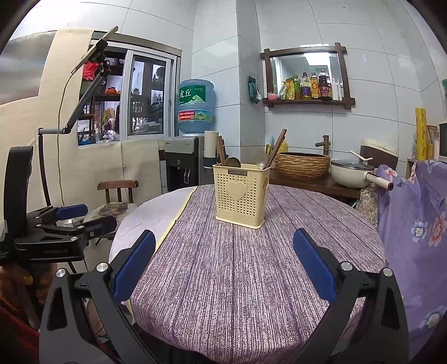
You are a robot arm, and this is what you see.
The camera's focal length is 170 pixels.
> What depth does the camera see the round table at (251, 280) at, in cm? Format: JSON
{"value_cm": 25.2}
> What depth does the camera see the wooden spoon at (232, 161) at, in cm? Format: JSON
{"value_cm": 47.7}
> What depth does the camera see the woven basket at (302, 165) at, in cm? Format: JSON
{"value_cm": 90.3}
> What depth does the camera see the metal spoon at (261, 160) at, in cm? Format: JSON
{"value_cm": 42.3}
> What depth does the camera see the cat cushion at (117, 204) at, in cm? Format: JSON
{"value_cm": 83.9}
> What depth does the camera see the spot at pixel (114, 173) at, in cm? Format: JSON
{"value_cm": 94.0}
